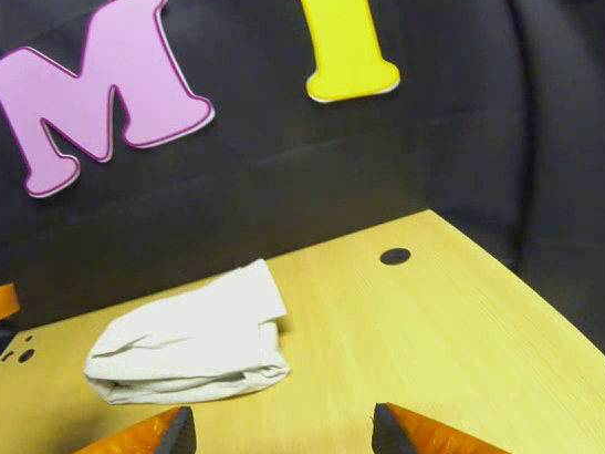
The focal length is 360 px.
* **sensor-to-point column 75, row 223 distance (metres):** 0.60
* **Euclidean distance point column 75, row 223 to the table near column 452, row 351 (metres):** 0.70
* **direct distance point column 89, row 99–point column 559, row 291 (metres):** 1.03
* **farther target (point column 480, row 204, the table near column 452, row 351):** point column 480, row 204
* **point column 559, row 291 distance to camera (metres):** 0.65
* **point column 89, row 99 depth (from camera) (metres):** 0.48
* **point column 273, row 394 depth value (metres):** 0.40
